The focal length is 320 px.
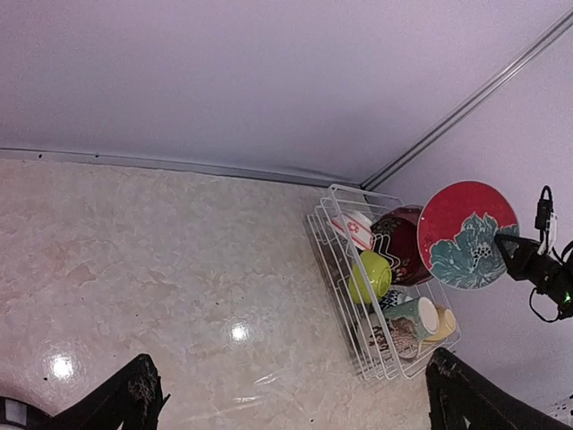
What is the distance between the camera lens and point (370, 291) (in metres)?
0.53

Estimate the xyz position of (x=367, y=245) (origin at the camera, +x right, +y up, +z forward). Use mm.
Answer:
(159, -58, 615)

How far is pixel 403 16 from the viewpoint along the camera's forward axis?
441mm

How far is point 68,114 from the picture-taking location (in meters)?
0.39

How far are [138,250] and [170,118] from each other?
0.22 metres

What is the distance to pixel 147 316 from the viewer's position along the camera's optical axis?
38.7cm

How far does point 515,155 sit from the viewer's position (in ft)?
2.21

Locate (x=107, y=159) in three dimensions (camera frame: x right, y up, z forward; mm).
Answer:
(-307, 97, 476)

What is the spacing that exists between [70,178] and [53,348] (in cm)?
25.5

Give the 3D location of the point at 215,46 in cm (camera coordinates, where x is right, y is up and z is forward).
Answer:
(-10.2, 23.9, 39.6)

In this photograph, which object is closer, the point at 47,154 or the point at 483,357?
the point at 47,154

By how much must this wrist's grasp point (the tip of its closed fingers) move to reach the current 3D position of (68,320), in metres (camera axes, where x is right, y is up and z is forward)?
(-0.275, -0.080, 0.220)

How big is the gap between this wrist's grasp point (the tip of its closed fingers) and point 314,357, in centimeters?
47.1

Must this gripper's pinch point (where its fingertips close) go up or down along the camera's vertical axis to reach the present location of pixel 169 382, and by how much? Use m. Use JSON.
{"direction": "down", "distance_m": 0.168}

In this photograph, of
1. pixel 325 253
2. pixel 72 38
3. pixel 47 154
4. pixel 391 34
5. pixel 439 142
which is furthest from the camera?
pixel 439 142

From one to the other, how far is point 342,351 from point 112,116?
1.909ft

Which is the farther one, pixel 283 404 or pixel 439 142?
pixel 439 142

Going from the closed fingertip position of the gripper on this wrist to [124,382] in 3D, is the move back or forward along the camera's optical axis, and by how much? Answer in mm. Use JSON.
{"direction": "back", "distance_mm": 21}

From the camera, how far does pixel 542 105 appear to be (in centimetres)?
60.6

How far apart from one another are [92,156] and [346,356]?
58.9 centimetres

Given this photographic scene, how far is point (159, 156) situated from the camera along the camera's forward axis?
1.821ft

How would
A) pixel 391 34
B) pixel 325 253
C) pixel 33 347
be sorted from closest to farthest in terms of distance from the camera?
pixel 33 347, pixel 391 34, pixel 325 253

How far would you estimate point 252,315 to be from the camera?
493 millimetres

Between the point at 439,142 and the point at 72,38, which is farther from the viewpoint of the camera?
the point at 439,142

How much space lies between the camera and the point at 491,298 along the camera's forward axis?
71.0 centimetres

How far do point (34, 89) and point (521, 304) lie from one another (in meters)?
1.09

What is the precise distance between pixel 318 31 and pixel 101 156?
41.3 cm
